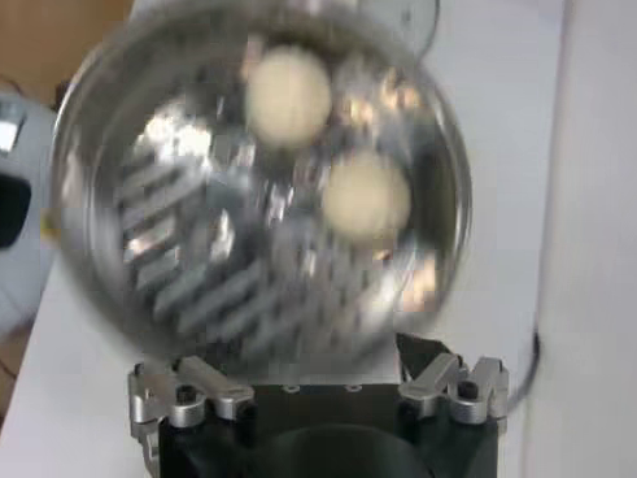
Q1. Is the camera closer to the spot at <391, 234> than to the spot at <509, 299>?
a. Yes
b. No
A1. a.

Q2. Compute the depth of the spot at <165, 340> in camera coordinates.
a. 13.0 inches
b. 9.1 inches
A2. a.

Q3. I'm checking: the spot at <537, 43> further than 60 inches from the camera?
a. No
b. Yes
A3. a.

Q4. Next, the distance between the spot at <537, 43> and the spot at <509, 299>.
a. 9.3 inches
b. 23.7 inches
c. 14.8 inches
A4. c.

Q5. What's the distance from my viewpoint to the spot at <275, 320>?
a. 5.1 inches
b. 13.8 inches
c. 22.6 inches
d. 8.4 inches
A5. b.

